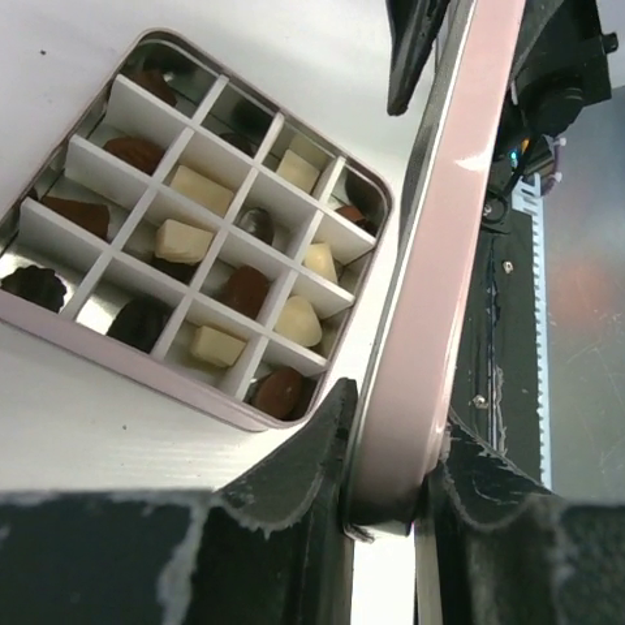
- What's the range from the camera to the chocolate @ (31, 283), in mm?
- Depth: 284 mm.
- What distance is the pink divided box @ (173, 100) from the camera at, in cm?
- Roughly 34.8 cm from the viewpoint.
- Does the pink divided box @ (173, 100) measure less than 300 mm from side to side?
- Yes.
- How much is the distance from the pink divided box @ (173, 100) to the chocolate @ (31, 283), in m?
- 0.141 m or so.
